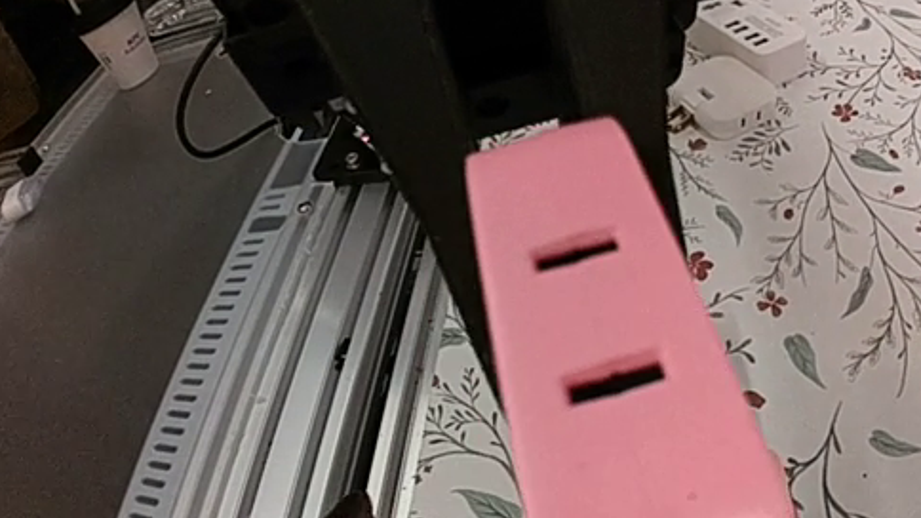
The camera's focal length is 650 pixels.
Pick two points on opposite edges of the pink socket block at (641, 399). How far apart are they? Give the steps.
True size: about 1.5 cm
Endpoints: (511, 432), (733, 377)
Size in the image = sqrt((733 - 511)^2 + (432 - 377)^2) = 229 px
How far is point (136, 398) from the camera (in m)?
0.327
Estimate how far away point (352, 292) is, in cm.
36.3
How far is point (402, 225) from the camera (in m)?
0.397
